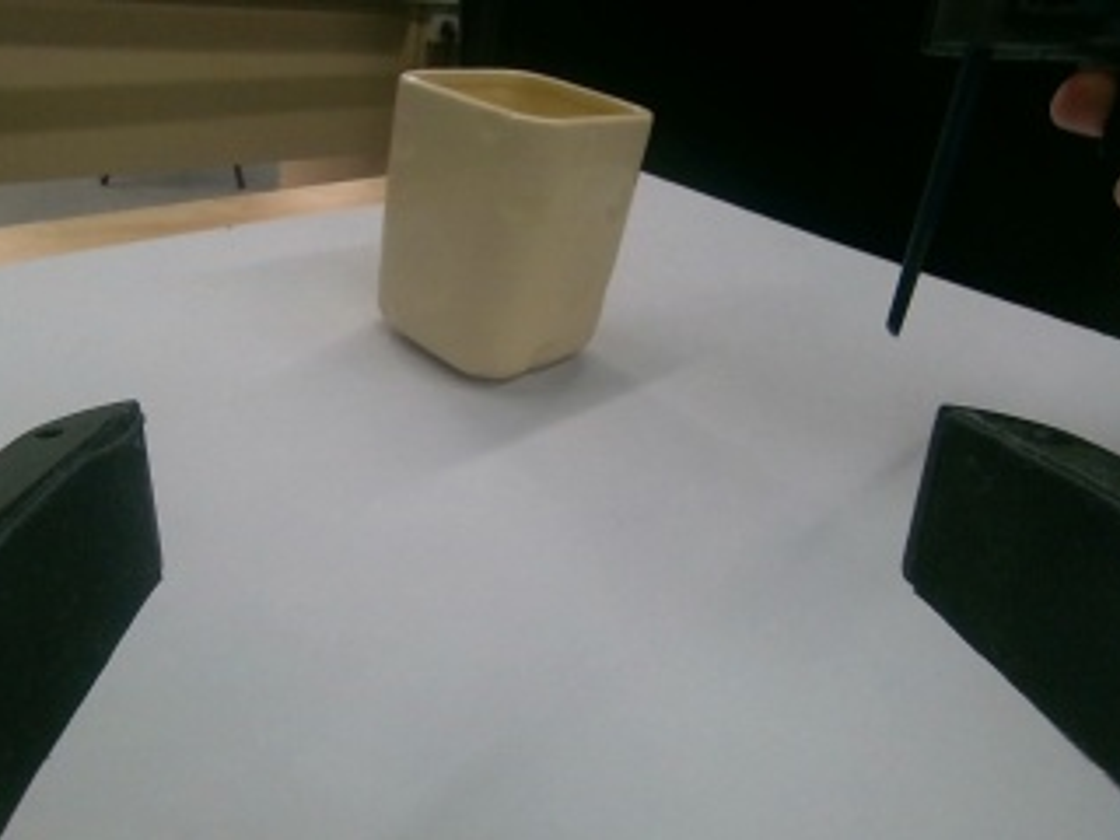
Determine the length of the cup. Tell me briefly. It's 0.141m long.
